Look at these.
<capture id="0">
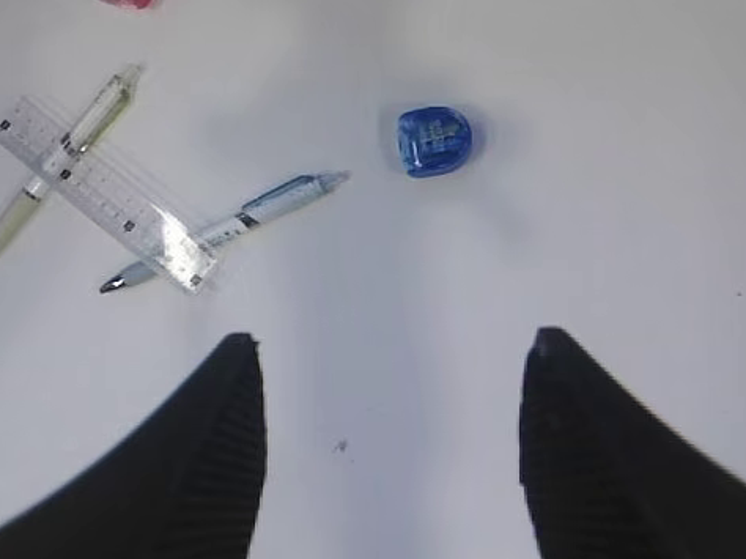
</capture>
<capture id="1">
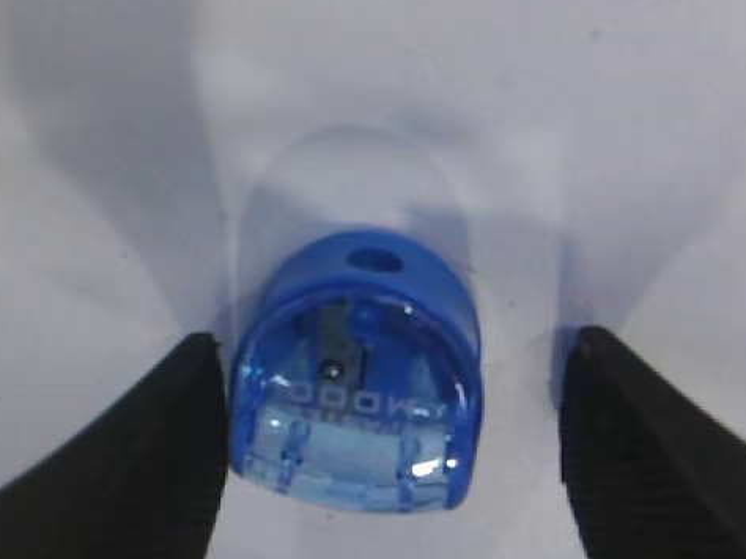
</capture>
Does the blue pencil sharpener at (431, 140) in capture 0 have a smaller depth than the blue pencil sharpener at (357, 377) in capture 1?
no
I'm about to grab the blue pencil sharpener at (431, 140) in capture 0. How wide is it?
1.6 inches
